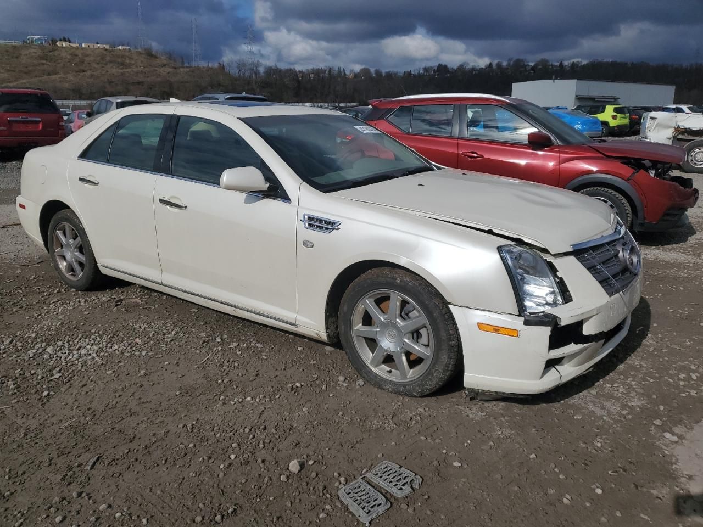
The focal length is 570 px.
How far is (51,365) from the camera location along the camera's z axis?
3.80 metres

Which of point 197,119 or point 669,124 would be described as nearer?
point 197,119

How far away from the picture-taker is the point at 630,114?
94.4 feet

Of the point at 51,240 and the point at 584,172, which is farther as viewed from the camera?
the point at 584,172

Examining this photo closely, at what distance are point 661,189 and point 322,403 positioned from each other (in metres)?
4.92

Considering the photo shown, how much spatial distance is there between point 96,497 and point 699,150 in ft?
45.3

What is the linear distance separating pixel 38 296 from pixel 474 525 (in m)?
4.33

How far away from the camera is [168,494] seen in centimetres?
255

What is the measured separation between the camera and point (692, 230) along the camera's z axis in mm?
7449

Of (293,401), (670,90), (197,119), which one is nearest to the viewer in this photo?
(293,401)

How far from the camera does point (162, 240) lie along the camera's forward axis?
4.16 m

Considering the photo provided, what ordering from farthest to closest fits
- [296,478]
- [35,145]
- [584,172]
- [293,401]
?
1. [35,145]
2. [584,172]
3. [293,401]
4. [296,478]

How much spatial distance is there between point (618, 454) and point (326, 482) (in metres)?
1.42

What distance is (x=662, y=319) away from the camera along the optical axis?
4.39 m

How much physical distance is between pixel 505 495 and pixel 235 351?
6.92ft

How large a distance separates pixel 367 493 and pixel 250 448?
0.68 m

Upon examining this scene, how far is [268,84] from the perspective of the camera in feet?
166

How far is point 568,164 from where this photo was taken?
6387 mm

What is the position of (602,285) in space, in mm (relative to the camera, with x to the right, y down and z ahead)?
(1373, 122, 3100)

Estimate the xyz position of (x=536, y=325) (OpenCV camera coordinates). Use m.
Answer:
(0.91, 0.31, 2.80)

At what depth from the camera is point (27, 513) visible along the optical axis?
2.46 metres

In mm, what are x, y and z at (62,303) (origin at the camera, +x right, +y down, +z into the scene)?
(-2483, 342, 4871)

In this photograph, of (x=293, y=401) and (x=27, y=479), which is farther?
(x=293, y=401)
